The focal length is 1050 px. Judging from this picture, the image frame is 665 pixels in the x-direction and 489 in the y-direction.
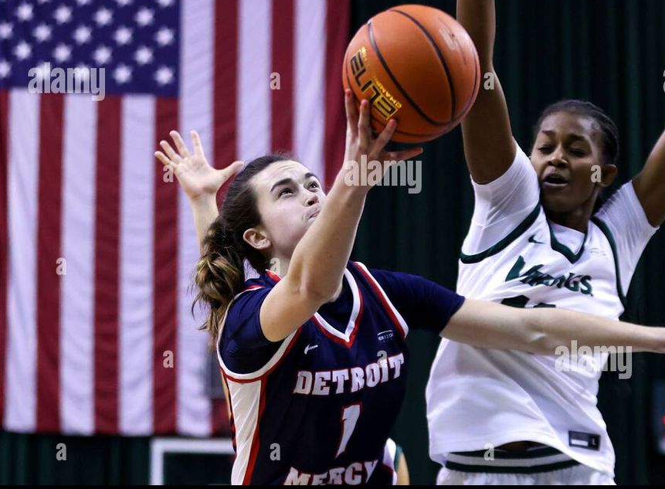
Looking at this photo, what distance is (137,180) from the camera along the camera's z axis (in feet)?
20.2

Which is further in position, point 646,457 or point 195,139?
point 646,457

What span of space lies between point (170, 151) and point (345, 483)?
4.44 feet

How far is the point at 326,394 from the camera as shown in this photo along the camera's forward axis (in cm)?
278

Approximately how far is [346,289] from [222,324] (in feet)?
1.20

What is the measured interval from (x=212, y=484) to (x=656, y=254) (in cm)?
288

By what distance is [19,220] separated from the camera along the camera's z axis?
6.22m

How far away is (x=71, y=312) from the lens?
20.2 ft

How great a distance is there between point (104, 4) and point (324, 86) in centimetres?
141

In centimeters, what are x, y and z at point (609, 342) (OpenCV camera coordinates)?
(77, 27, 291)

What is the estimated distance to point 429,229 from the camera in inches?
245

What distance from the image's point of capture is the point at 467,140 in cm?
312

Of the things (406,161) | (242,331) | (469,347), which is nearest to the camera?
(242,331)

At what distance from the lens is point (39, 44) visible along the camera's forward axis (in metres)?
6.26

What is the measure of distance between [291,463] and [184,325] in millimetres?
3273

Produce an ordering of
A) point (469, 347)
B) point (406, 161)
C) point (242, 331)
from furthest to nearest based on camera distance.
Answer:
1. point (406, 161)
2. point (469, 347)
3. point (242, 331)

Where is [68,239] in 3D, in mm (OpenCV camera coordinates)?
(-1526, -33, 6169)

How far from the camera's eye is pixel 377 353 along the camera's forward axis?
2.86m

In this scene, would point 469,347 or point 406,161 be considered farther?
point 406,161

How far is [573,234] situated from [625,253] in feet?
0.79

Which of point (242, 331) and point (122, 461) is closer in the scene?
point (242, 331)

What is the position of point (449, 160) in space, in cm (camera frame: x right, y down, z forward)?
(69, -50, 621)

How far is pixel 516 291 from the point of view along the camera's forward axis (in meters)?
3.13
